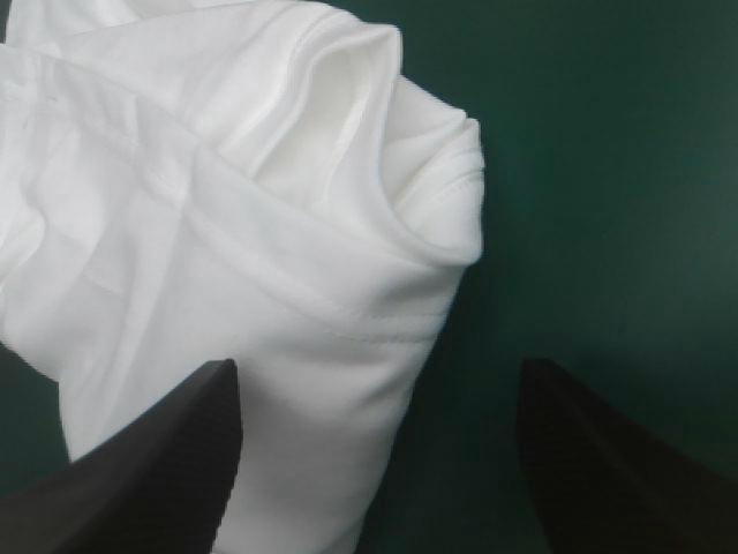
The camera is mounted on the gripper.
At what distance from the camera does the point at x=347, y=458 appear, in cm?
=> 13.2
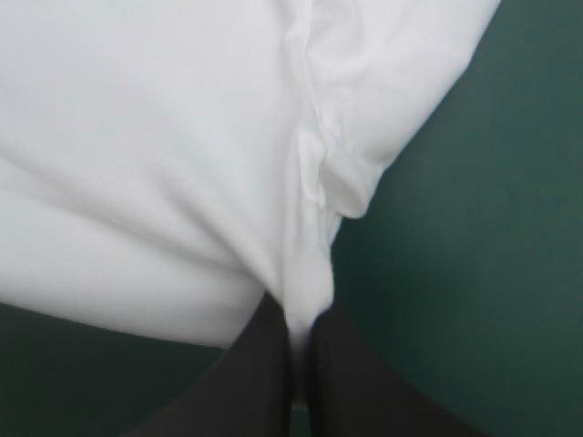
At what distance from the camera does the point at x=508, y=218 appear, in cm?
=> 20.1
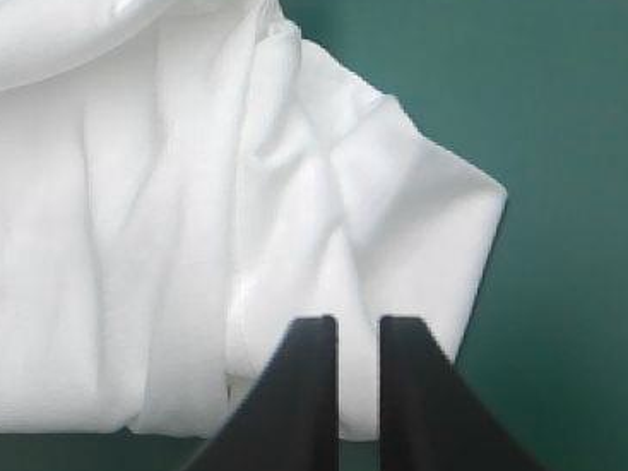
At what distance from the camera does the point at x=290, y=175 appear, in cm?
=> 24.6
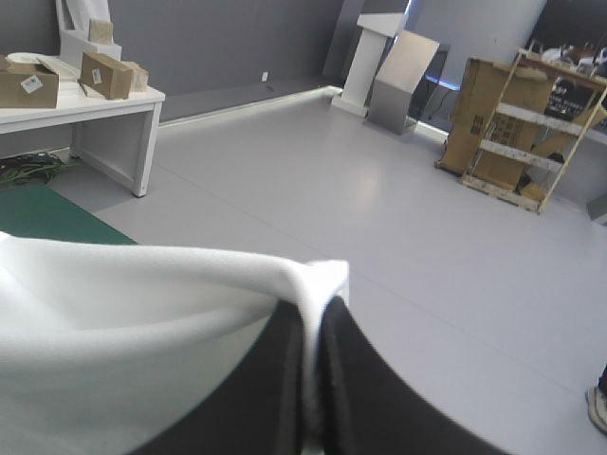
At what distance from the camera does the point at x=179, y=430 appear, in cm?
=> 6.4
